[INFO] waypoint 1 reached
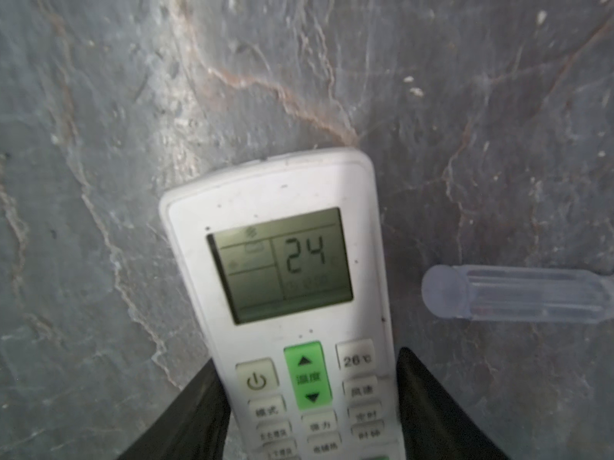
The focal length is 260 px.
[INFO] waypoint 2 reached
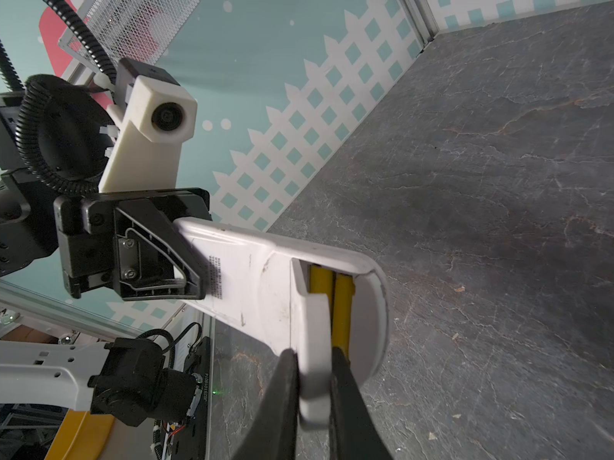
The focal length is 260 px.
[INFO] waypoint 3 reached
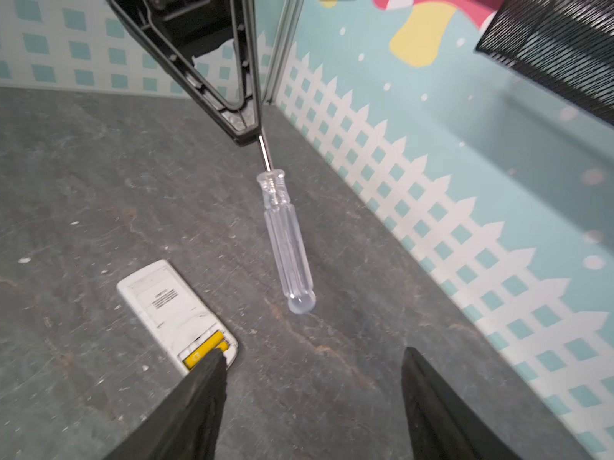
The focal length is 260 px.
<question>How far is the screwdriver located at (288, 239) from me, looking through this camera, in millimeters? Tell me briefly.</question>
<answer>About 138 mm from the camera.</answer>
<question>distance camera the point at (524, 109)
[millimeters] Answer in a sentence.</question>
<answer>It's about 398 mm away.</answer>
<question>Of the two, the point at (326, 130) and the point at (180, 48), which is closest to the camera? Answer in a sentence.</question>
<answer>The point at (180, 48) is nearer the lens.</answer>
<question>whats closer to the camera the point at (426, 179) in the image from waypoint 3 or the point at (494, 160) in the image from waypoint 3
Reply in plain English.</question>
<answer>Should be the point at (494, 160) in the image from waypoint 3.</answer>
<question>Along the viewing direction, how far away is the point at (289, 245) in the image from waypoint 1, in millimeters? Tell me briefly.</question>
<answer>Approximately 66 mm.</answer>
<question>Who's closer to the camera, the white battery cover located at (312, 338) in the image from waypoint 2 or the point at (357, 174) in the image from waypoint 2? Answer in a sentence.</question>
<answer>The white battery cover located at (312, 338) in the image from waypoint 2 is nearer the lens.</answer>
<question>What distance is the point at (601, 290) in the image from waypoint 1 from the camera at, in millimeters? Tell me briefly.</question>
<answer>About 87 mm from the camera.</answer>
